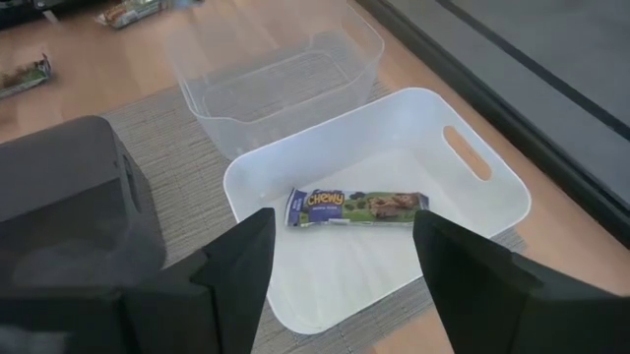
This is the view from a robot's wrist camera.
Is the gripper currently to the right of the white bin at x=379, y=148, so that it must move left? Nope
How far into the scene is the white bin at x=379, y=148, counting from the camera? Approx. 333 mm
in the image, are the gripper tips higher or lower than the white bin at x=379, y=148 Lower
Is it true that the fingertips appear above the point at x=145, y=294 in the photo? Yep
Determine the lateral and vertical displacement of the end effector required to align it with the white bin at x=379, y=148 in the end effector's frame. Right 57 mm and down 33 mm
